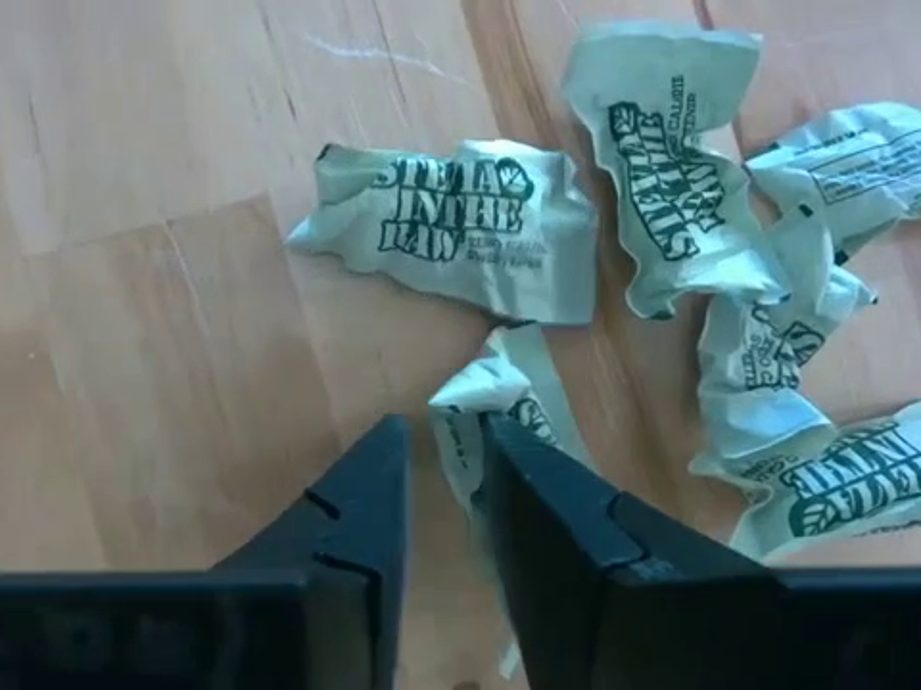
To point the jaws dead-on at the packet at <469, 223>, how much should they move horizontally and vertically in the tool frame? Right by 1 mm, then up by 38 mm.
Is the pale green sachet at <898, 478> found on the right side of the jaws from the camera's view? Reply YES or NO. YES.
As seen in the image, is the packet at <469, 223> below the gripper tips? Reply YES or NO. NO.
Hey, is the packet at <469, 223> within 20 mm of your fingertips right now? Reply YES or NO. NO.
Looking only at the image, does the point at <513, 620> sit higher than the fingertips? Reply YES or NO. NO.
